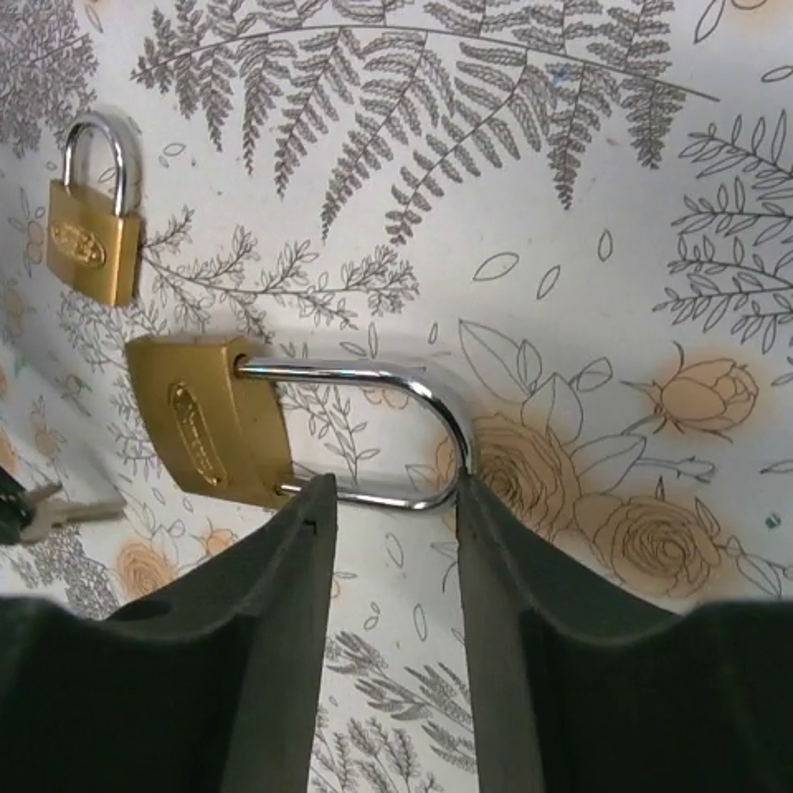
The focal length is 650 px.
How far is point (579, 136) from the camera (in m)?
0.14
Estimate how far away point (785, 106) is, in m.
0.12
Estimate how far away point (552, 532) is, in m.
0.17
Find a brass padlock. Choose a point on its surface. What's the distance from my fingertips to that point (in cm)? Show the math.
Where the fingertips would meet: pixel (396, 487), depth ≈ 14.9 cm
Brass padlock: pixel (94, 230), depth ≈ 20.5 cm
Forward = object depth - fingertip depth = 20.5 - 14.9 = 5.6 cm
Right of the fingertips ≈ -9.6 cm
Down from the fingertips ≈ -7.4 cm
Total distance = sqrt(forward^2 + right^2 + down^2) = sqrt(5.6^2 + (-9.6)^2 + (-7.4)^2) = 13.4 cm
